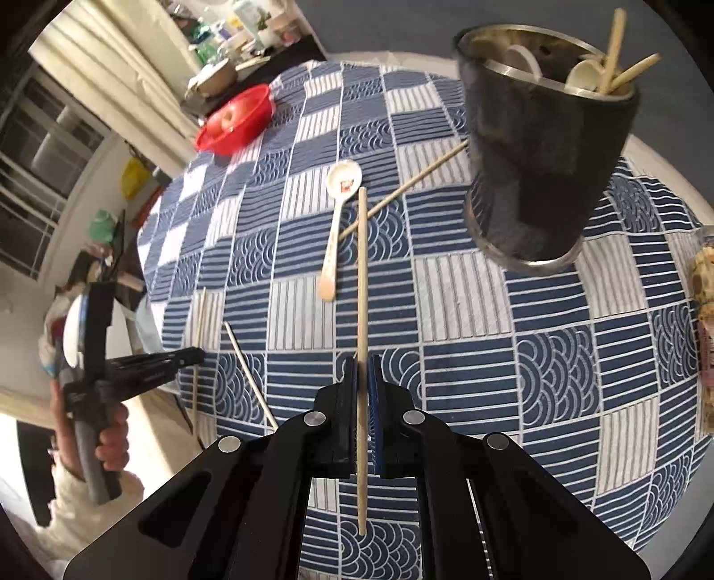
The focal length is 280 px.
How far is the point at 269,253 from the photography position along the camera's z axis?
0.976 feet

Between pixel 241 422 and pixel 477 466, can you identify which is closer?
pixel 477 466

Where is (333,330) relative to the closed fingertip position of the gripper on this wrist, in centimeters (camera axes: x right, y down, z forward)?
(-2.1, -0.6, 10.9)

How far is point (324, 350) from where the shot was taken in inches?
9.24

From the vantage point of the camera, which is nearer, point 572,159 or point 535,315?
point 572,159

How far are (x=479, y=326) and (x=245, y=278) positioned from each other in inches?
9.80

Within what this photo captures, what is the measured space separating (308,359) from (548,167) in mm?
227

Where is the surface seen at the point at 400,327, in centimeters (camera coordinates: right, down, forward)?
(3.6, 2.5, 21.8)

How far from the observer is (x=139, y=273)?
1.63m

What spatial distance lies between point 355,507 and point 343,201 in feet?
0.95

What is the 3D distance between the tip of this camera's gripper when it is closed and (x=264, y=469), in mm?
77

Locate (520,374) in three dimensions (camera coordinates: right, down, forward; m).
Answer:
(0.122, 0.058, 0.172)

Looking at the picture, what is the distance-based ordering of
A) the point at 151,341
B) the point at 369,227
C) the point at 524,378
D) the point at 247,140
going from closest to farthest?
the point at 524,378 < the point at 369,227 < the point at 247,140 < the point at 151,341

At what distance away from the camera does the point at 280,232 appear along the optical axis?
11.88 inches

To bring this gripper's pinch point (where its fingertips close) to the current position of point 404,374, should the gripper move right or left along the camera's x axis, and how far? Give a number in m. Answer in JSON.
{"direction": "right", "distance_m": 0.037}

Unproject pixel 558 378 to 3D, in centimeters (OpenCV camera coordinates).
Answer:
(15.2, 6.1, 15.8)

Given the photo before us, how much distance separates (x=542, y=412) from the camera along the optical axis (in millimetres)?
155

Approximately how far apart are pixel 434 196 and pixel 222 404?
308 millimetres

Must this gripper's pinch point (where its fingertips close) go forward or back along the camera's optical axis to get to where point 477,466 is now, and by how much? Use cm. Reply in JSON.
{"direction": "back", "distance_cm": 6.7}

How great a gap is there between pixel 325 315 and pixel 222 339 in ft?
0.44

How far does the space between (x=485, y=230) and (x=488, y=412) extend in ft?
0.46

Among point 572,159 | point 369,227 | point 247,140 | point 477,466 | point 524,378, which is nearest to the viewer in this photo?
point 477,466

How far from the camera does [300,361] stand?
0.24 metres

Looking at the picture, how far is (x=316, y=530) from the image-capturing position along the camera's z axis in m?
0.18

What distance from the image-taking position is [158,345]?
75.2 centimetres

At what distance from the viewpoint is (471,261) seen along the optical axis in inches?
8.39

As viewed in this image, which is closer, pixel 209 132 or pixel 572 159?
pixel 572 159
